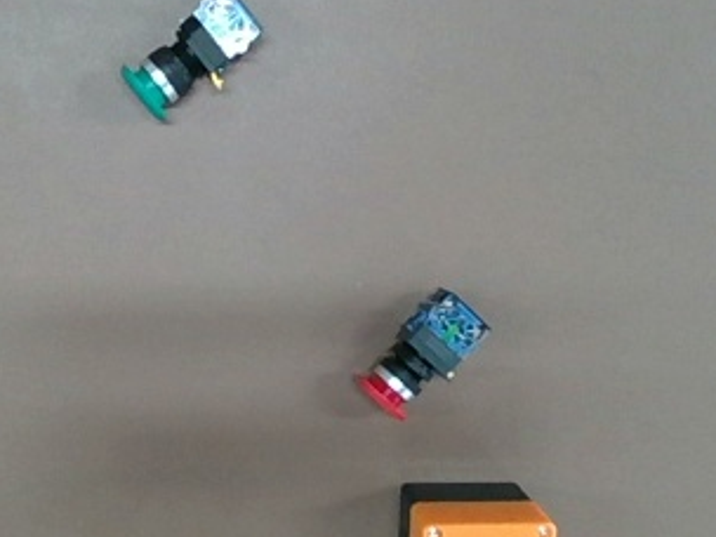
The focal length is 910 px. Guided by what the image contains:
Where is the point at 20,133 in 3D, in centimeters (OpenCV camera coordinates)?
(-19.9, -8.0, 51.5)

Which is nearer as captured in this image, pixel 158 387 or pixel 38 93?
pixel 38 93

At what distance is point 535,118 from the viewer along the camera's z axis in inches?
22.20

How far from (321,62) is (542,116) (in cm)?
13.6

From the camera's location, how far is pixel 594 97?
1.863 ft

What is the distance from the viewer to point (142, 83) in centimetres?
49.9

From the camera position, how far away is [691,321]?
0.600m

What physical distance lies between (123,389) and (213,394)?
0.181 feet

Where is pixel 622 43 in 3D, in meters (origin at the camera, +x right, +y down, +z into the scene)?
(0.154, -0.133, 0.566)

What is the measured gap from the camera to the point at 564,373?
59.2 centimetres

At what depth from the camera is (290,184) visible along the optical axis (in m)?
0.546

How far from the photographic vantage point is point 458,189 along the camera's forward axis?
0.563 m

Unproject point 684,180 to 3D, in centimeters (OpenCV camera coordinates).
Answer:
(19.5, -5.3, 58.5)

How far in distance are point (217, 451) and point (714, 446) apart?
31.7cm

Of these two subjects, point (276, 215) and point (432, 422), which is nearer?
point (276, 215)

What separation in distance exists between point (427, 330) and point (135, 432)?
18.9 centimetres

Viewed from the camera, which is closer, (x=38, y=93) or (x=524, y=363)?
(x=38, y=93)

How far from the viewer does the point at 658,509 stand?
0.616 meters

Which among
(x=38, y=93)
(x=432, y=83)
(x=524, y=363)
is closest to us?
(x=38, y=93)

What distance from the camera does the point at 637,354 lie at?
597 mm

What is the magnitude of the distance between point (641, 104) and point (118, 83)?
31.1 centimetres

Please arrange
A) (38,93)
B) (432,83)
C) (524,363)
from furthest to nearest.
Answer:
(524,363)
(432,83)
(38,93)

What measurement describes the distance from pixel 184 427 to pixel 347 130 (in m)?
0.207
